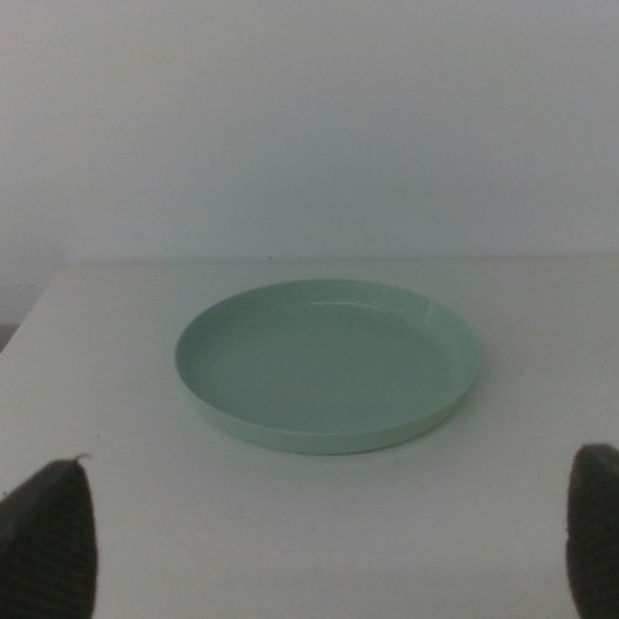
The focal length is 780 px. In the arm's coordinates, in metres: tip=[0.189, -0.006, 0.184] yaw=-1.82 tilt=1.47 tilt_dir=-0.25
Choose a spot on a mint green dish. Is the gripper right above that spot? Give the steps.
Mint green dish: pixel (327, 363)
Where the gripper would land: below the picture
Gap right in the picture ≈ 0.011 m
Gap up in the picture ≈ 0.319 m
Picture right, in the arm's axes = (cos(yaw), sin(yaw)) = (cos(-1.82), sin(-1.82)) = (-0.247, -0.969)
Picture up, in the arm's axes = (-sin(yaw), cos(yaw)) = (0.969, -0.247)
Move = gap right × picture right + gap up × picture up = 0.011 × (-0.247, -0.969) + 0.319 × (0.969, -0.247) = (0.306, -0.089) m
Target = tip + move = (0.189, -0.006) + (0.306, -0.089) = (0.495, -0.095) m
Distance to move = √(0.306² + (-0.089)²) = 0.319 m
Lined up (within 0.02 m)? 0.319 ≥ 0.02, so no
